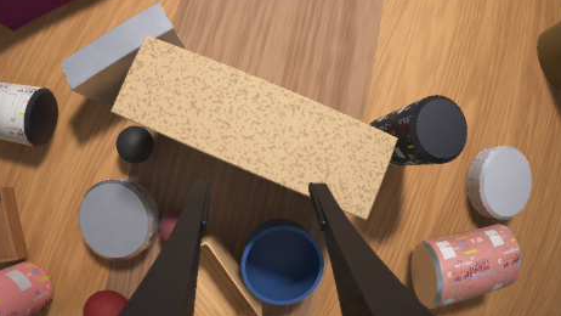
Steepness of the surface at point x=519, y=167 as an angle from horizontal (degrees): 0
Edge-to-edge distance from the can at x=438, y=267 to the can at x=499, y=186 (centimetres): 0.6
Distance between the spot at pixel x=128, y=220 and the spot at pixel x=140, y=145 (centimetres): 7.7
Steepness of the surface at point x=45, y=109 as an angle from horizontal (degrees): 90
